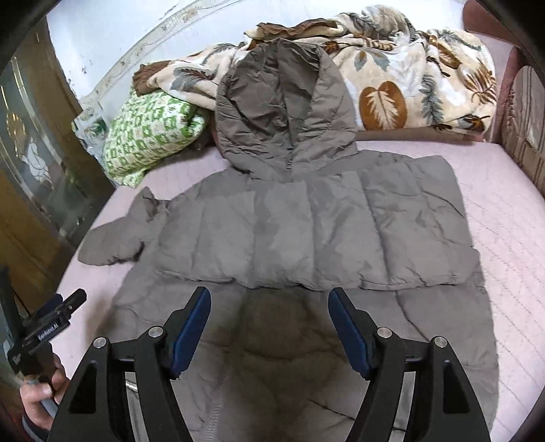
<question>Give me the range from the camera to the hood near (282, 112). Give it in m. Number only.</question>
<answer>0.374</answer>
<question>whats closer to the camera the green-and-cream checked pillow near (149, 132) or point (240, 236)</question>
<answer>point (240, 236)</answer>
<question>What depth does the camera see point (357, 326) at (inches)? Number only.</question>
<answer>3.0</answer>
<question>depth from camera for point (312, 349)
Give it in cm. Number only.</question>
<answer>15.8</answer>
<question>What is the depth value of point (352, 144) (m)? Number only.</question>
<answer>0.327</answer>
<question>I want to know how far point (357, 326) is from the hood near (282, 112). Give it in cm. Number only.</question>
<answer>41.3</answer>
